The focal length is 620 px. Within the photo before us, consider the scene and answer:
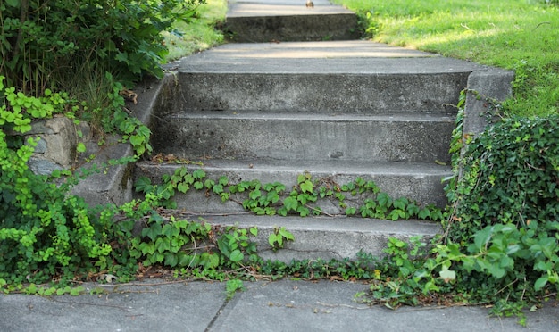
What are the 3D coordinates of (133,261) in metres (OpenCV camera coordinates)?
(-0.84, 0.55, 3.59)

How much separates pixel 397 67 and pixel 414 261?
1.92 m

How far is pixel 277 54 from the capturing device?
6.08 m

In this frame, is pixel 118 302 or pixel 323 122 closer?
pixel 118 302

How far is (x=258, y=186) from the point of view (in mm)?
3914

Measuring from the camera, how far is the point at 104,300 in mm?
3201

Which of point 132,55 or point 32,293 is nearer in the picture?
point 32,293

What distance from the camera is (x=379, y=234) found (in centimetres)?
352

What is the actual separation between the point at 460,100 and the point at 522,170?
1.06 meters

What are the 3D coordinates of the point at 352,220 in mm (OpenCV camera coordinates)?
(441, 333, 3762)

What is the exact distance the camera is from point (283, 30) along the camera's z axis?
8.15m

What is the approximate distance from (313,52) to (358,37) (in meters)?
2.04

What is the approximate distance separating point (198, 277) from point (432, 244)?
1320 mm

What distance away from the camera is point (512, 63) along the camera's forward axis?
4434 millimetres

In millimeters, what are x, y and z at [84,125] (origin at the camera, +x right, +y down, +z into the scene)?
(-1238, -258, 3938)

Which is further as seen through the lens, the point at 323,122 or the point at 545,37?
the point at 545,37

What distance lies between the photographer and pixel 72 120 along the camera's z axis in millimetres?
3846

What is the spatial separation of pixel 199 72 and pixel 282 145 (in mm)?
905

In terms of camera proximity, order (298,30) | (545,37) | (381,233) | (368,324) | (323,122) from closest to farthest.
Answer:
(368,324)
(381,233)
(323,122)
(545,37)
(298,30)

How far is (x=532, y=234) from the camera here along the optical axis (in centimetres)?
308

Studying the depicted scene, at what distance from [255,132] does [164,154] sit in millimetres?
662

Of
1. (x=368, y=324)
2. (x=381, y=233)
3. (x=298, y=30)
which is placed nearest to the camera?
(x=368, y=324)

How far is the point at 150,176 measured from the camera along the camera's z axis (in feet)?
13.3
